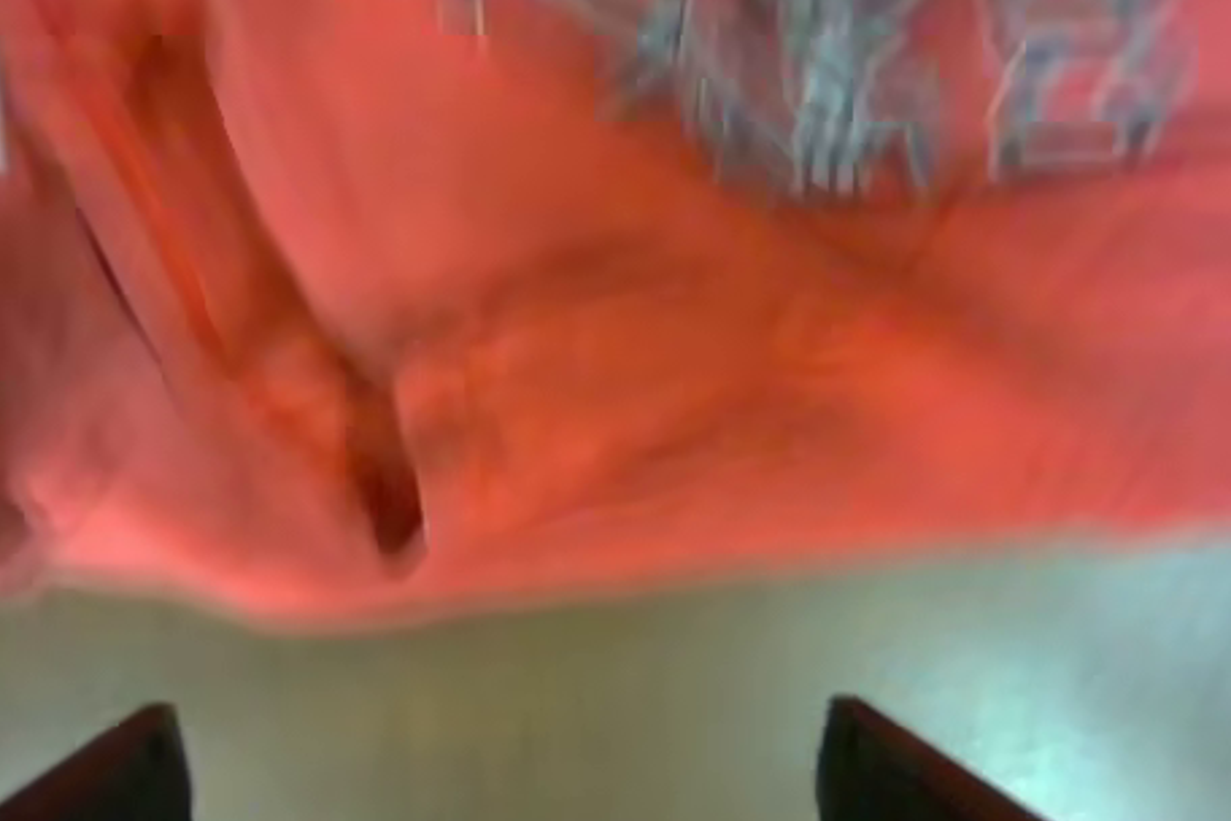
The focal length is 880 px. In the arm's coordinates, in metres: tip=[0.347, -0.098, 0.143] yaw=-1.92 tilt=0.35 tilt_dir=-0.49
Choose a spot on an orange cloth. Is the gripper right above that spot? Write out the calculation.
Orange cloth: at (360, 352)
Spot straight below the gripper: (479, 518)
Error right in the image ~ -0.029 m
Error up in the image ~ 0.041 m
Image right, in the arm's axes = (cos(yaw), sin(yaw)) = (cos(-1.92), sin(-1.92)) = (-0.342, -0.940)
Image up, in the arm's axes = (-sin(yaw), cos(yaw)) = (0.940, -0.342)
Move = error right * image right + error up * image up = -0.029 * (-0.342, -0.940) + 0.041 * (0.940, -0.342) = (0.048, 0.013) m
Goal = tip + move = (0.347, -0.098) + (0.048, 0.013) = (0.395, -0.085) m
Length of the move = sqrt(0.048**2 + 0.013**2) = 0.050 m
Lined up (within 0.02 m)? 0.050 >= 0.02, so no
